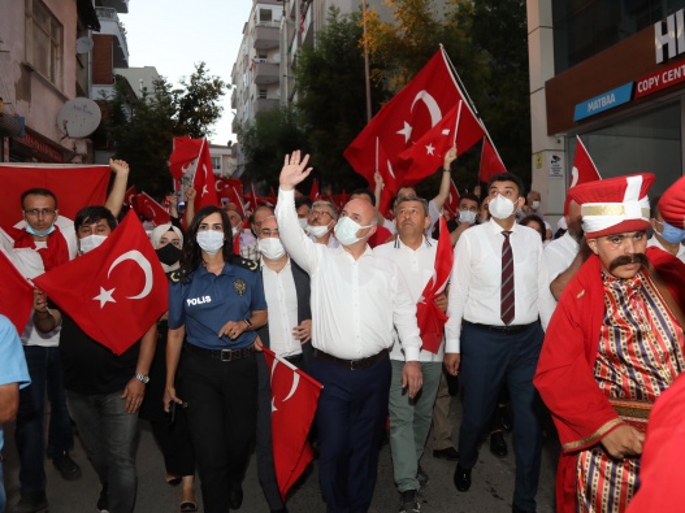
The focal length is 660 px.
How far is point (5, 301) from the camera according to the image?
4129 millimetres

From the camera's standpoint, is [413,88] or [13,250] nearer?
[13,250]

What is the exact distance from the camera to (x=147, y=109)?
27445mm

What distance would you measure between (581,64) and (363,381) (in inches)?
453

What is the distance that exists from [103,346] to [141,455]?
7.24 ft

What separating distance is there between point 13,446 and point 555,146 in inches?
493

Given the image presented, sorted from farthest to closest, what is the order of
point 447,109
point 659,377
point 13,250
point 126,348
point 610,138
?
point 610,138
point 447,109
point 13,250
point 126,348
point 659,377

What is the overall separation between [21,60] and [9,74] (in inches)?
42.0

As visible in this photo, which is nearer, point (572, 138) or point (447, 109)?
point (447, 109)

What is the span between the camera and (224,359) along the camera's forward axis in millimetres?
4398

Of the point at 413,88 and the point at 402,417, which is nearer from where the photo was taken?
the point at 402,417

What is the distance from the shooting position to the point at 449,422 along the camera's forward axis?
6.14m

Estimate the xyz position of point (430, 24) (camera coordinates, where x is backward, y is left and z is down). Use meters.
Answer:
(-23.20, -3.14, -8.26)

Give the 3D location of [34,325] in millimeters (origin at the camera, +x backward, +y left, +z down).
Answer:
(-4988, 2282, 511)

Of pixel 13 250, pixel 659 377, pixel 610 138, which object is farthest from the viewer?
pixel 610 138

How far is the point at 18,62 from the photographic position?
15279mm

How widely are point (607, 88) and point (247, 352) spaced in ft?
35.3

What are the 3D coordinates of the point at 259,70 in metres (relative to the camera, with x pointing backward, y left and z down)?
(-73.05, 9.15, -20.53)

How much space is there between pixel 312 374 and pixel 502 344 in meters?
1.44

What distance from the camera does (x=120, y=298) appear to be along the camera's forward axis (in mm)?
4540

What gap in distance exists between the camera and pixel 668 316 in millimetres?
2770

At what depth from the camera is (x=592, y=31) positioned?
13.8 m

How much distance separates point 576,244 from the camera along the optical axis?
547 centimetres
